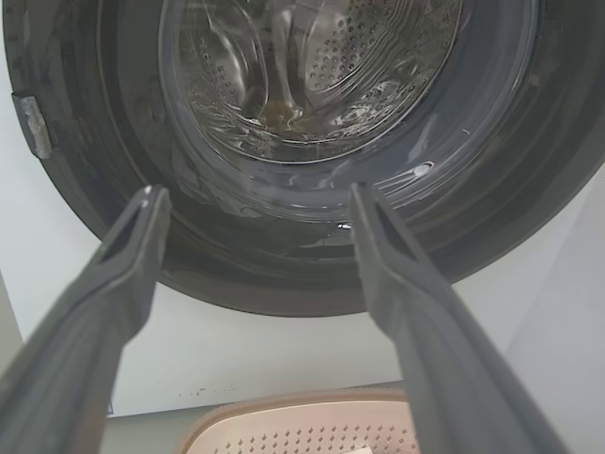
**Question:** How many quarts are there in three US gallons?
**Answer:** 12 quarts

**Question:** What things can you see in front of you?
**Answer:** I can see a white front-loading washing machine with a round dark-rimmed door, part of a pink basket with holes, and my two gripper fingers.

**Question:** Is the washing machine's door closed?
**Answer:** Yes, the washing machine's door is closed.

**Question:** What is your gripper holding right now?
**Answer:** Nothing

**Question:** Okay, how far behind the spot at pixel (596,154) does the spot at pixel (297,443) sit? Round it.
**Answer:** 12 centimetres

